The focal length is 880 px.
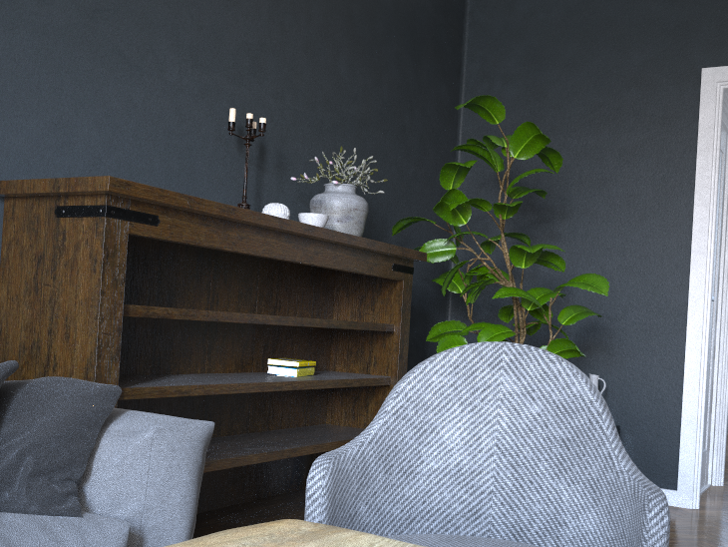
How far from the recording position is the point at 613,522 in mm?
1637

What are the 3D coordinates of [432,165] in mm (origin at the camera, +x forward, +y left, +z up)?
(5058, -386, 611)

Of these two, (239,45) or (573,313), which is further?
(573,313)

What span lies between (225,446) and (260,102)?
1406 millimetres

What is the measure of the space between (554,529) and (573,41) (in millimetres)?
3865

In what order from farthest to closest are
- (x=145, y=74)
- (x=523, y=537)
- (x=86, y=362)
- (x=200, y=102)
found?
(x=200, y=102)
(x=145, y=74)
(x=86, y=362)
(x=523, y=537)

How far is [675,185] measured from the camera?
4.74 metres

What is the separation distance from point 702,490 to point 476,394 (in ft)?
12.3

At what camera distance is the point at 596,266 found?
16.1ft

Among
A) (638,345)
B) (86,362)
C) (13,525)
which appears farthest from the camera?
(638,345)

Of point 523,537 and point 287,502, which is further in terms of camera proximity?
point 287,502

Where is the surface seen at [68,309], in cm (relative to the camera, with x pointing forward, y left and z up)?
(236, 80, -10)

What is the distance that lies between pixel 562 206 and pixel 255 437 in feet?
8.05

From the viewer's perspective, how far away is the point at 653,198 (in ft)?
15.7

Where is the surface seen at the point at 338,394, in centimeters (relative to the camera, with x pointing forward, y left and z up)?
(402, 12, -55)

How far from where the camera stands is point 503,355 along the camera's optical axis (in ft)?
6.18

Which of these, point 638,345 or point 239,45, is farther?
point 638,345

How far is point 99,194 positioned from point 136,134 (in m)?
0.72

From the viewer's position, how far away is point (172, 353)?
122 inches

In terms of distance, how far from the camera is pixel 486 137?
436 cm

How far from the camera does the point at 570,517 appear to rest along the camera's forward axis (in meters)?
1.74

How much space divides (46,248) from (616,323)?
10.8ft

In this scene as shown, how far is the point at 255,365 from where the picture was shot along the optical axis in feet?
11.6
